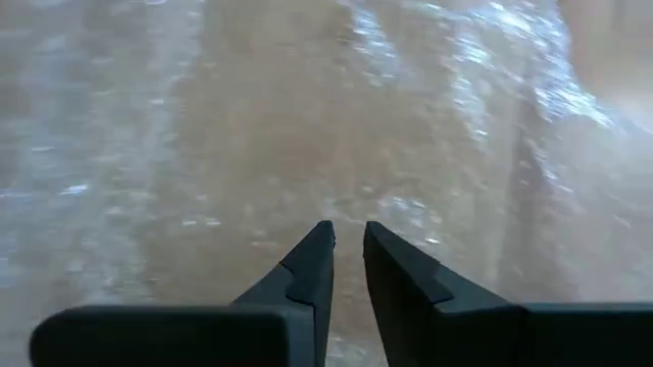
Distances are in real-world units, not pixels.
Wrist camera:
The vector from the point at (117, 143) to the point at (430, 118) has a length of 123 millimeters.
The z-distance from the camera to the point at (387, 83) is 139 millimeters.
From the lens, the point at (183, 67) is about 131 millimeters away.
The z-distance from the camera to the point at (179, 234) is 119 millimeters.
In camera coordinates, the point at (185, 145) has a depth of 125 millimeters.
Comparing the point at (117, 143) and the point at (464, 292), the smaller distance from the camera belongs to the point at (464, 292).
